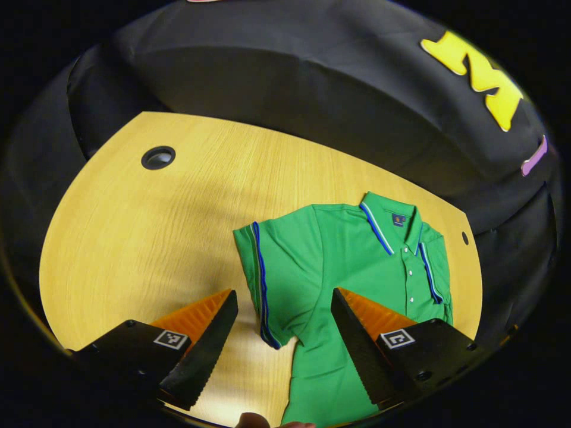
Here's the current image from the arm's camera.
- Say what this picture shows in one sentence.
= A wide-angle view from a gripper shows a green polo shirt laid out on a wooden table, with black fabric behind it.
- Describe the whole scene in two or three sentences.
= A green short-sleeved polo shirt with blue and white striped trim lies on a light wooden table. Two black and orange gripper fingers with square markers reach in from the bottom of the view. Black fabric surrounds the table, with a yellow shape and a small purple one on it at the upper right.
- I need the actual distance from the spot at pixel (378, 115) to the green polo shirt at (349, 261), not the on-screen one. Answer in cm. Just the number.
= 27.8
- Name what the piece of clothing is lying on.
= A light wooden table
